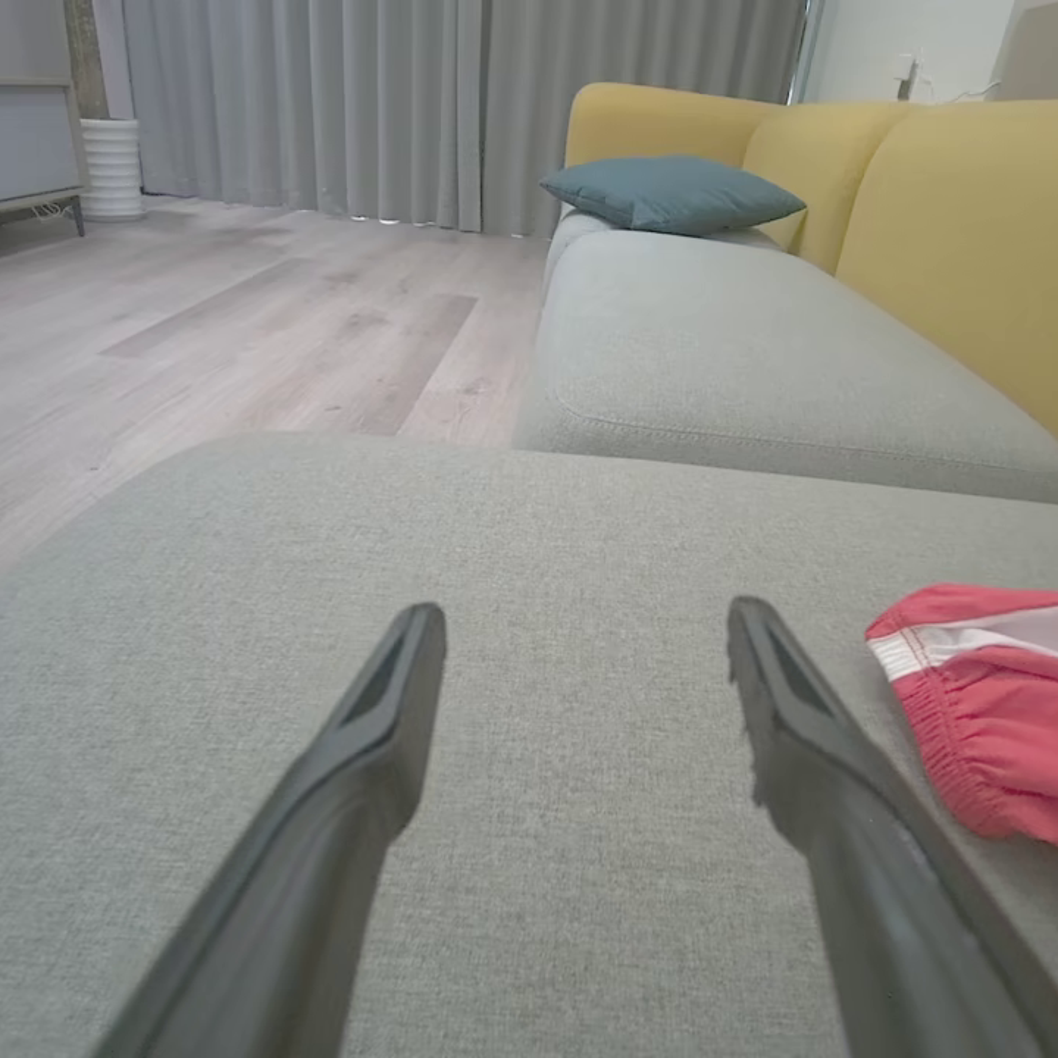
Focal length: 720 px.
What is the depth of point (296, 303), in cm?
205.3
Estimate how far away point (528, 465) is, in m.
0.472
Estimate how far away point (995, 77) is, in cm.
156.9
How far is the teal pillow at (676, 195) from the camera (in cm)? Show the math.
Physical size ≈ 57.8 cm
Endpoints: (553, 195), (792, 195)
Apparent size = 792 − 553 = 239 px
Distance from the camera = focal length × physical size / apparent size = 720 × 57.8 / 239 = 174.1 cm
